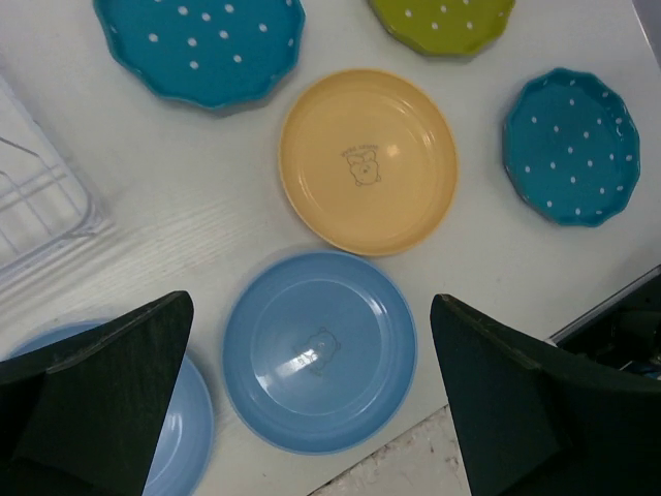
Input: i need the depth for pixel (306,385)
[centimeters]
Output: 41.1 cm
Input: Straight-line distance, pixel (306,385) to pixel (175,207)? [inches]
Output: 8.7 in
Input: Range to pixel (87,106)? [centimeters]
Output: 37.8 cm
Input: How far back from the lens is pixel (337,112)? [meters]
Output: 0.431 m
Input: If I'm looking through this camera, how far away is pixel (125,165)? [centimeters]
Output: 38.3 cm
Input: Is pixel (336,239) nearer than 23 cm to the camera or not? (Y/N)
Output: N
